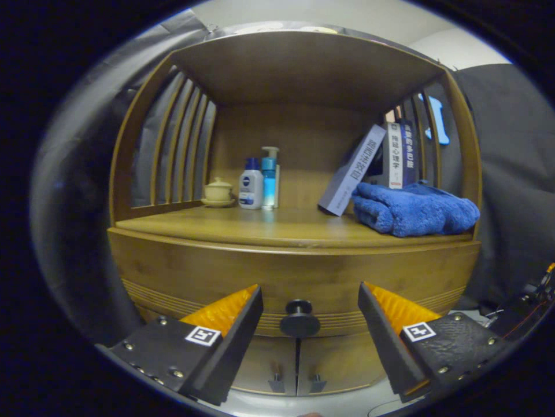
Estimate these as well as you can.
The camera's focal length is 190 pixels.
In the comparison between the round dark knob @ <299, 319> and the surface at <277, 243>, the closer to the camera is the round dark knob @ <299, 319>.
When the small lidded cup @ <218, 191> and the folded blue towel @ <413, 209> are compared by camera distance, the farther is the small lidded cup.
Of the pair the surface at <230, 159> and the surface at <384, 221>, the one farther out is the surface at <230, 159>.
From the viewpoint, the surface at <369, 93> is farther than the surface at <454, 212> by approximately 21 centimeters.
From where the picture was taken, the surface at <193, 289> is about 18 centimeters away.
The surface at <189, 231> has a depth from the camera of 20 centimeters.
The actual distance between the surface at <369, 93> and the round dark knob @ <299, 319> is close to 56 centimeters.
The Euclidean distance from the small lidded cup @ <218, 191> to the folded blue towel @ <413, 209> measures 40 centimeters.
